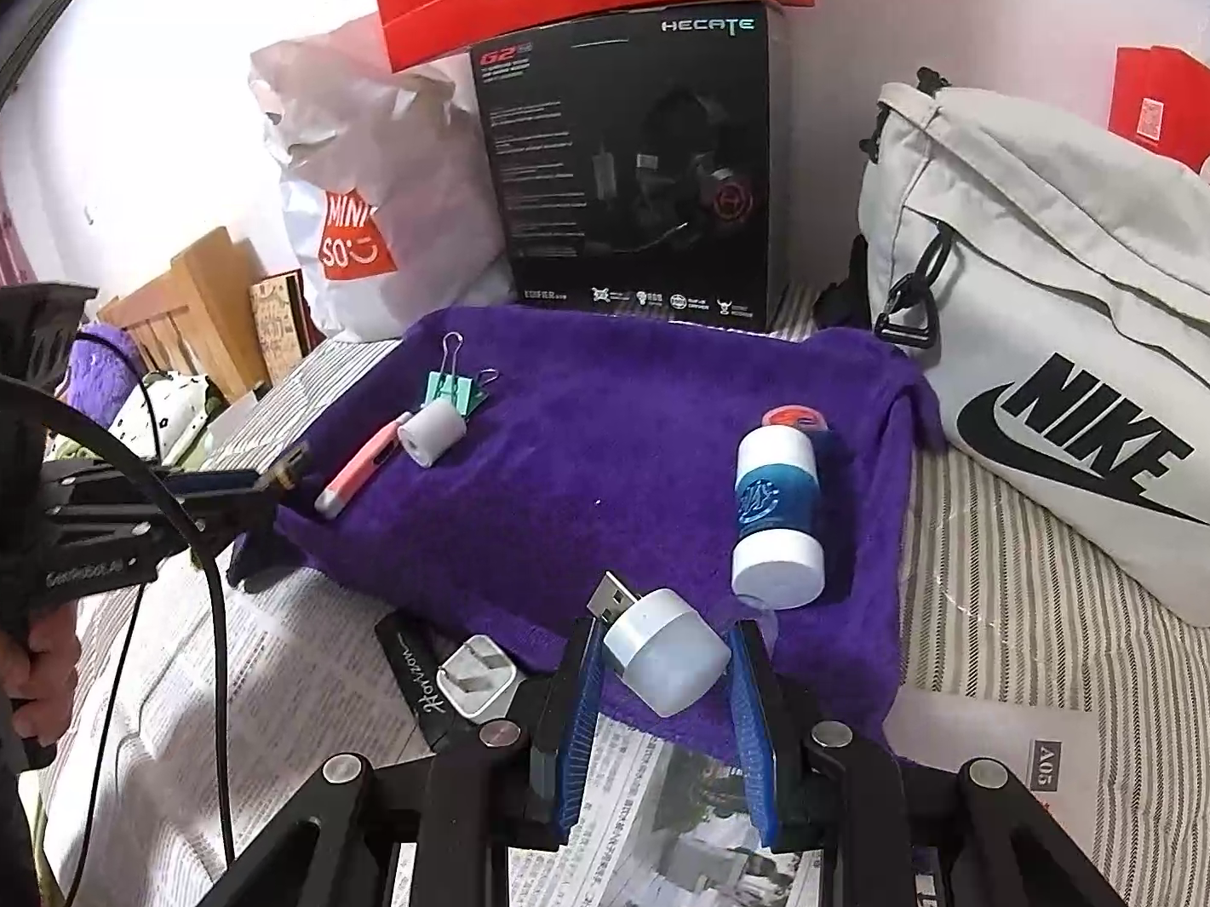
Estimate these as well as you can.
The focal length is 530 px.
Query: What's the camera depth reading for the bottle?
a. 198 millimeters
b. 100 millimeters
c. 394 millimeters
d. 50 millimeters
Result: a
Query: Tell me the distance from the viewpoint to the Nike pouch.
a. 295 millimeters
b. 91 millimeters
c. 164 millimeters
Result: c
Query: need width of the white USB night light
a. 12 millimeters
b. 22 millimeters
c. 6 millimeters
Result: b
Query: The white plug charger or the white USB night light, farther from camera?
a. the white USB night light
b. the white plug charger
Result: b
